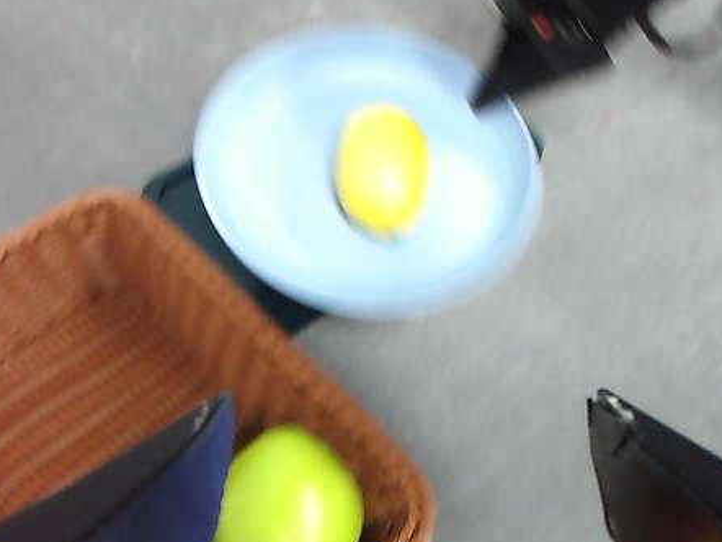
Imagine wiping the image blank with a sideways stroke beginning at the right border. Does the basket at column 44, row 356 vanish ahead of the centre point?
No.
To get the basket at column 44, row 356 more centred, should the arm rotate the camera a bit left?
Yes.
